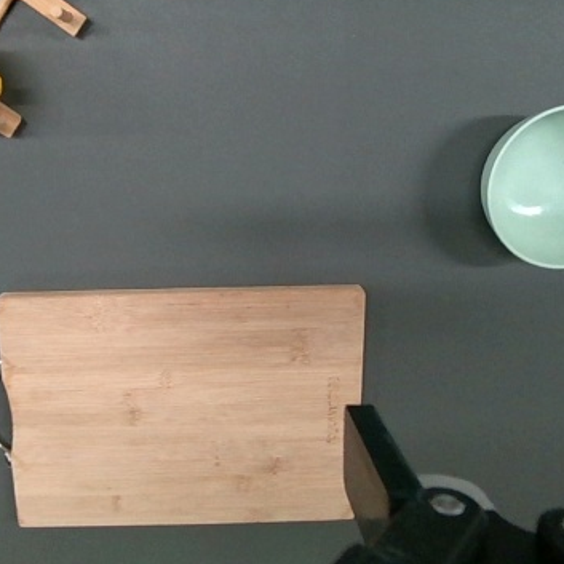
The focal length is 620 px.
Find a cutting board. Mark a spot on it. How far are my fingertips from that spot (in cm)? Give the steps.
Where the fingertips would meet: at (165, 447), depth ~ 16.4 cm
Cutting board: at (170, 405), depth ~ 57.5 cm
Ahead = object depth - fingertip depth = 57.5 - 16.4 = 41.1 cm
Right of the fingertips ~ -2.2 cm
Down from the fingertips ~ 11.6 cm
Straight-line distance = sqrt(ahead**2 + right**2 + down**2) = sqrt(41.1**2 + (-2.2)**2 + 11.6**2) = 42.8 cm
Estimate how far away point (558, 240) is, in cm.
52.7
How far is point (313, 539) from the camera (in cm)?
61.9
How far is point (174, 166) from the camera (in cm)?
53.9
